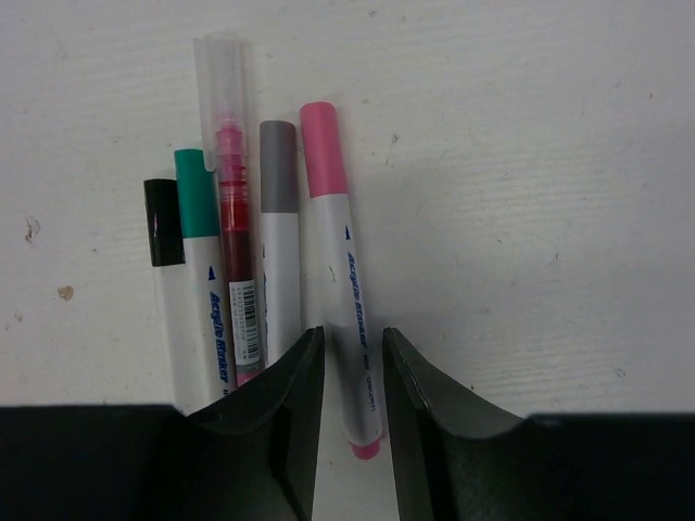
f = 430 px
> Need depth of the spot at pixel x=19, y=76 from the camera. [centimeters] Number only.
15.6
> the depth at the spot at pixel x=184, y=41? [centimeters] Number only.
14.9
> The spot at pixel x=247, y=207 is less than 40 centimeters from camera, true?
Yes.
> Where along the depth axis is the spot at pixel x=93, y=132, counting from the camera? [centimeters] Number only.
15.6
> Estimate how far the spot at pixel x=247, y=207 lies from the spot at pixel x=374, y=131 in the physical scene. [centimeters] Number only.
5.1
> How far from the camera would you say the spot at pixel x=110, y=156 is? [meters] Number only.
0.156
